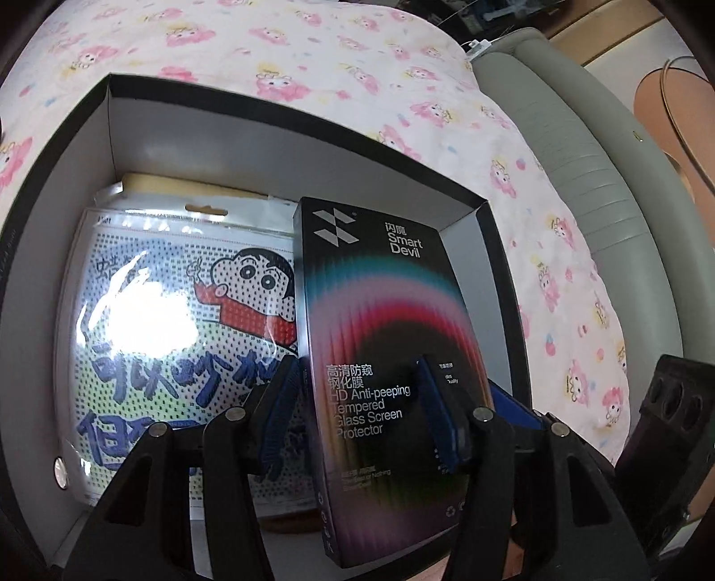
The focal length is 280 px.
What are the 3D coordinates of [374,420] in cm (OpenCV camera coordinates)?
(0.8, 5.3, 10.5)

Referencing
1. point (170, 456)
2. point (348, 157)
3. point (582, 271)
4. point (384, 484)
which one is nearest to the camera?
point (170, 456)

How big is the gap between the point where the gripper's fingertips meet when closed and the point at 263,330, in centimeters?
5.3

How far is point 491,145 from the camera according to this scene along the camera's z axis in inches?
17.10

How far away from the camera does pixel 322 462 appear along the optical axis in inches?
3.49

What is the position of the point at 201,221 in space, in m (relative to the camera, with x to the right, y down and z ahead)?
(-0.092, -0.042, 0.142)

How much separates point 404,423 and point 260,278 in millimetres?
107

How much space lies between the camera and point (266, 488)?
0.378 feet

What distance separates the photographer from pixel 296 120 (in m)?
0.13

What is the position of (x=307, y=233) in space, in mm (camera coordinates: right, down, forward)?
(-24, -30, 136)

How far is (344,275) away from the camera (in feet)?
0.43

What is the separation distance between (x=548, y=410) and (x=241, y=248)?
14.95 inches

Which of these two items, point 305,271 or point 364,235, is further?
point 364,235

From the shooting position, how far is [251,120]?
12.3 centimetres

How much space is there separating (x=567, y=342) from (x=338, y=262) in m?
0.40

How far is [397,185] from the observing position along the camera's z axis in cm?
18.8

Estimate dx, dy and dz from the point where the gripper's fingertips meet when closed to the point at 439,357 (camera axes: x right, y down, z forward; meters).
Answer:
(0.042, -0.002, 0.002)

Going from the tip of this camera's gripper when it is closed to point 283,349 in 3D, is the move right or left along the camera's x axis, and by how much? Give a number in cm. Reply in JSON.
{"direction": "left", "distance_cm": 3.9}

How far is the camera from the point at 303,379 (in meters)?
0.11

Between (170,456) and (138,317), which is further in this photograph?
(138,317)

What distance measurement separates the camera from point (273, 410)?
7.9cm

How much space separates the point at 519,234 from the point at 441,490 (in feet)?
1.34

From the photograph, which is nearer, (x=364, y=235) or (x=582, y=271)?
(x=364, y=235)

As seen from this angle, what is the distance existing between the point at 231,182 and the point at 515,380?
9.75 inches

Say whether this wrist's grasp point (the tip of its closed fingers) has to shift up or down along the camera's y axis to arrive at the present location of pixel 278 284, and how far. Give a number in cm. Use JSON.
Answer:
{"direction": "up", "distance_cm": 3.9}

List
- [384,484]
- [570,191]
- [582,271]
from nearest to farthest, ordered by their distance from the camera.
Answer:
1. [384,484]
2. [582,271]
3. [570,191]

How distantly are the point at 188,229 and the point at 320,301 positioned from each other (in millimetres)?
91
